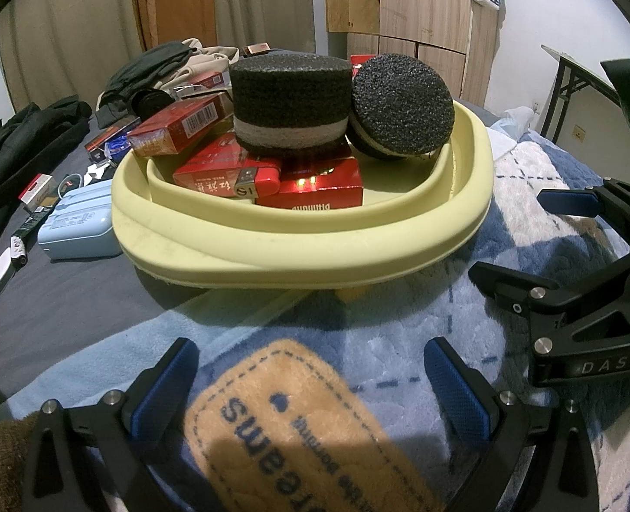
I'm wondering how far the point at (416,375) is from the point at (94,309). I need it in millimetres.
188 mm.
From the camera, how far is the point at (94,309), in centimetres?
12.5 cm.
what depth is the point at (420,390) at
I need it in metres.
0.099 m.
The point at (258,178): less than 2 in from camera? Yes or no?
No.
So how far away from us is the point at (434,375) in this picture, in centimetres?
9.8 cm.
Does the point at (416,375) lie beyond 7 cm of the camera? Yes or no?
Yes.
